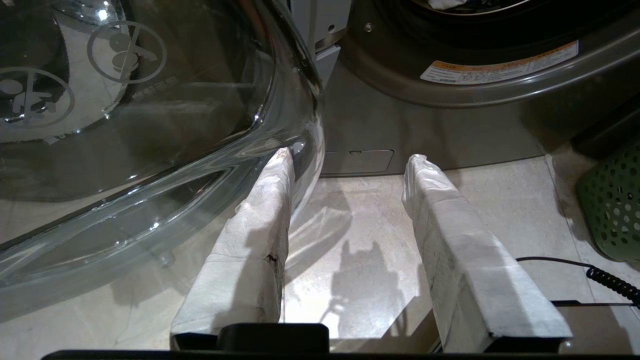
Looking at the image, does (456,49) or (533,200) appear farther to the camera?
(533,200)

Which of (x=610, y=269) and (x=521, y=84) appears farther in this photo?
(x=610, y=269)

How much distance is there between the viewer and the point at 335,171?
76.6cm

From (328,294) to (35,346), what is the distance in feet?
1.99

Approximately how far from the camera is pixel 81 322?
0.67m

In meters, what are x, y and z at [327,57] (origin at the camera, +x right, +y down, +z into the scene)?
(0.006, -0.120, 0.306)

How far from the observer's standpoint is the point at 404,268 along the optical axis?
725 millimetres

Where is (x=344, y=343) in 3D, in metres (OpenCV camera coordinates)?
(0.049, 0.325, 0.664)

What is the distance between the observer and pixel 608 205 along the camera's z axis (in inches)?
26.65

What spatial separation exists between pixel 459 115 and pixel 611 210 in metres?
0.42

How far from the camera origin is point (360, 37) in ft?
1.33

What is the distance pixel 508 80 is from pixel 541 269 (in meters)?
0.46

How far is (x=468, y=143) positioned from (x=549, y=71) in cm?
20.6

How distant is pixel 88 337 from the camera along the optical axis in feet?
2.15

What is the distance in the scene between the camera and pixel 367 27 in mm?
395

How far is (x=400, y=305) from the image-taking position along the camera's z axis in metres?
0.69

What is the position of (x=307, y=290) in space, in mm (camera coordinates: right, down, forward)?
(-29, 230, 708)

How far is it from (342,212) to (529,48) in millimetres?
474

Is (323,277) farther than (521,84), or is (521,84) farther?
(323,277)

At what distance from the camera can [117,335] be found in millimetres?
657

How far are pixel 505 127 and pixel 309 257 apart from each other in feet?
1.58
